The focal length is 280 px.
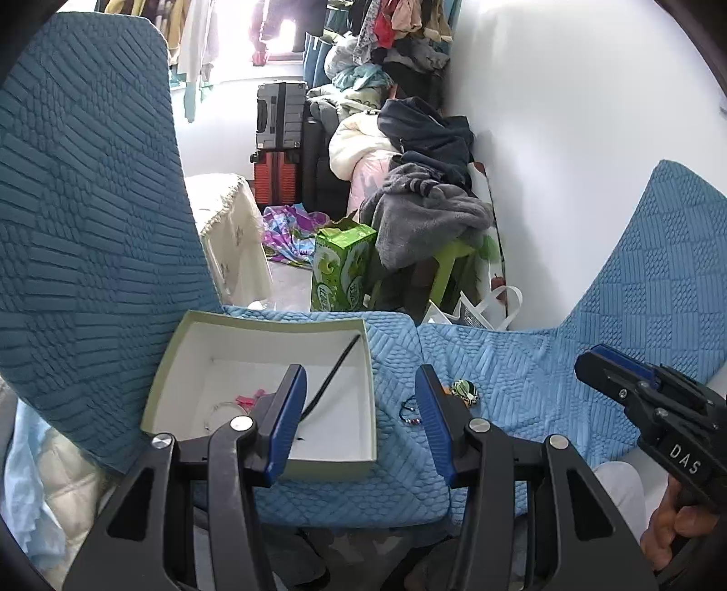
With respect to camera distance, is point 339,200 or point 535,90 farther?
point 339,200

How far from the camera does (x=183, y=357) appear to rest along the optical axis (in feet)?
1.011

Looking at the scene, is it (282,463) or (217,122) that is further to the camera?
(217,122)

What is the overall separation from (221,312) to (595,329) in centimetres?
74.5

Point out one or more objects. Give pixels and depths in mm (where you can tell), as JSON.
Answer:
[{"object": "black cord", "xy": [332, 374]}, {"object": "green carton", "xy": [341, 272], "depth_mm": 859}, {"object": "blue quilted cover", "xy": [522, 373], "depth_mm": 450}, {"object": "green charm", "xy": [464, 389], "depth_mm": 394}]

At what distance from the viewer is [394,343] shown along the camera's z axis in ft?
1.527

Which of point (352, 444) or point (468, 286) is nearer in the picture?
point (352, 444)

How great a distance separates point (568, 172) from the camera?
54.6cm

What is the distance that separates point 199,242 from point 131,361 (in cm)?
21.9

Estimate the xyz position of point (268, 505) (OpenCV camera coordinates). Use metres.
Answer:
(-0.107, 0.241, 0.250)

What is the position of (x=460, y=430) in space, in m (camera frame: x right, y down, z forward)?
(0.031, 0.040, 0.075)

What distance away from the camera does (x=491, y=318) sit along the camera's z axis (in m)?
0.801

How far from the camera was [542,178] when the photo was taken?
0.650m

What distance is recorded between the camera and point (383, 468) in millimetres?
304

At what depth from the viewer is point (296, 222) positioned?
4.612 feet

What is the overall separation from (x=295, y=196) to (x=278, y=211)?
16.8 centimetres

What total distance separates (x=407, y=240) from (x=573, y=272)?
0.473m

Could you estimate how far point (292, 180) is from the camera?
145.9 centimetres
